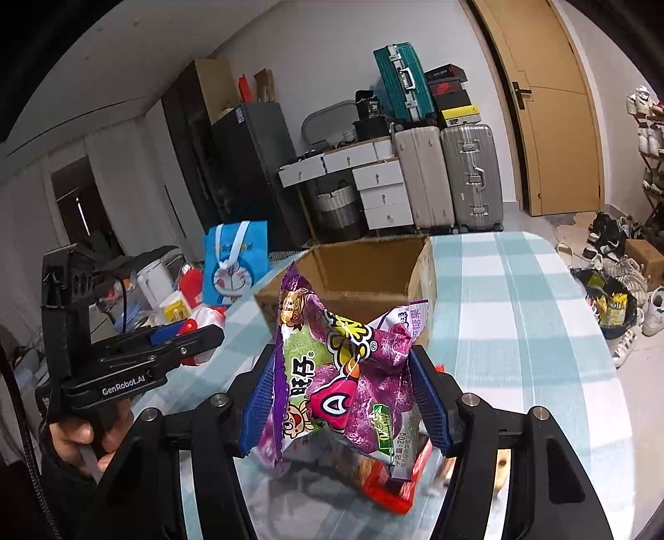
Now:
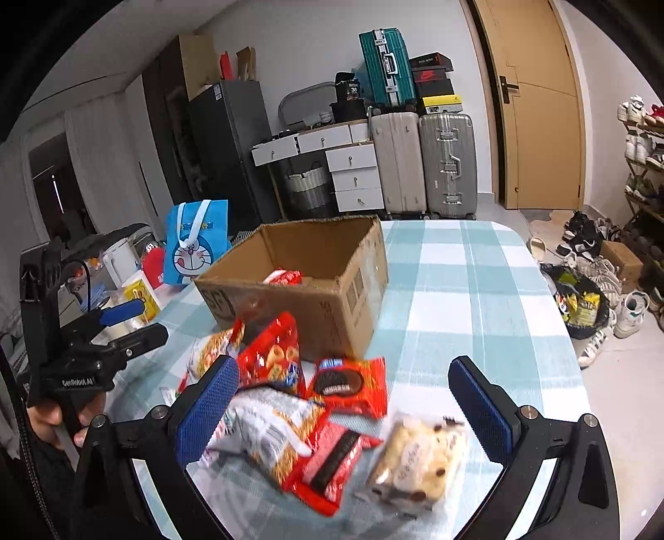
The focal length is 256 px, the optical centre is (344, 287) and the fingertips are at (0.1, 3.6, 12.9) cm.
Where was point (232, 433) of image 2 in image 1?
[310, 443]
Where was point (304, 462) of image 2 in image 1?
[379, 467]
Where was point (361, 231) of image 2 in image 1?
[416, 249]
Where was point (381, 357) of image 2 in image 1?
[439, 363]
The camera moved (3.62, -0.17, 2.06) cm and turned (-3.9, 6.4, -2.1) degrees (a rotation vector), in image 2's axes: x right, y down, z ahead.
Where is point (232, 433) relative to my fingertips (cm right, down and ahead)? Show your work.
In image 1: (310, 443)
Lens distortion: too large to triangulate
Depth by eye ≈ 16.7 cm
Right of the camera ≈ -9.0 cm
Down from the camera ≈ 11.7 cm
Offset = (right, down, depth) - fingertips = (-9.0, 11.7, 16.7) - (0.1, 3.6, 12.9) = (-9.1, 8.1, 3.8) cm
If I closed now, would that point be between the fingertips? no
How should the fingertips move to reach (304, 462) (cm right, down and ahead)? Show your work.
In image 1: (379, 467)
Lens distortion: too large to triangulate
Depth by eye ≈ 16.6 cm
Right of the camera ≈ -3.1 cm
Down from the camera ≈ 13.8 cm
Offset = (right, down, depth) - fingertips = (-3.1, 13.8, 16.6) - (0.1, 3.6, 12.9) = (-3.2, 10.2, 3.7) cm
If I closed now, would that point be between the fingertips? no
